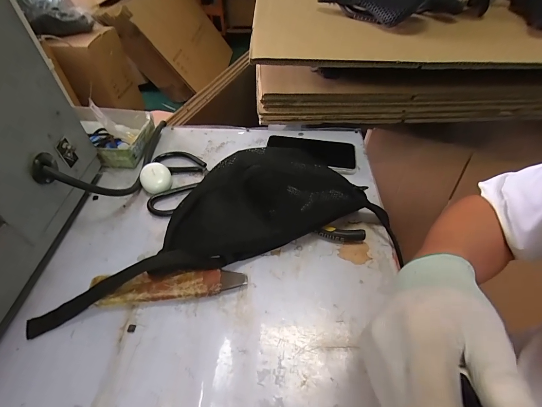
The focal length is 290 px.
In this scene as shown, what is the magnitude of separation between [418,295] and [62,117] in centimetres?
47.4

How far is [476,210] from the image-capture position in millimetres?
349

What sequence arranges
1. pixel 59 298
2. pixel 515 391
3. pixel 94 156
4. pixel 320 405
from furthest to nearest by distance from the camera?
pixel 94 156 > pixel 59 298 > pixel 320 405 > pixel 515 391

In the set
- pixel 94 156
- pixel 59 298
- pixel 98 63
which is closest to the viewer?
pixel 59 298

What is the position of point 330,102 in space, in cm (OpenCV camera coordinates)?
(11.4, -19.5, 55.1)

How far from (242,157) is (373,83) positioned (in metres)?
0.317

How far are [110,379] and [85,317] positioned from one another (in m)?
0.081

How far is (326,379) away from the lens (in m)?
0.293

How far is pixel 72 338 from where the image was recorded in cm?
32.1

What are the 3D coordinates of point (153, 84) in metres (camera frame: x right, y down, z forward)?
(-0.866, -0.873, 2.095)

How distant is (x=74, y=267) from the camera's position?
37.7 cm

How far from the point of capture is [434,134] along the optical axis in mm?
828

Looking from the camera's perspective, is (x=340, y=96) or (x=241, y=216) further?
(x=340, y=96)

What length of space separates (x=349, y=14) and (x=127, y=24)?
1.629 m

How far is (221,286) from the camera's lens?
13.63 inches

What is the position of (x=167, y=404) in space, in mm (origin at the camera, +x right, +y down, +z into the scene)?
(-101, 197, 280)

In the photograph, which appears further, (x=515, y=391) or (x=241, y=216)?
(x=241, y=216)

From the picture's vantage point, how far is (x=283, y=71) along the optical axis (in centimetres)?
55.0

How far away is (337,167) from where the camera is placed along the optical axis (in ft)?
1.597

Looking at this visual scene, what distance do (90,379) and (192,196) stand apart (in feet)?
0.728

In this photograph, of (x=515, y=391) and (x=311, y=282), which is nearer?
(x=515, y=391)

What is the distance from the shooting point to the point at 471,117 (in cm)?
57.4

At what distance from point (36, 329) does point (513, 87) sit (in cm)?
86.2
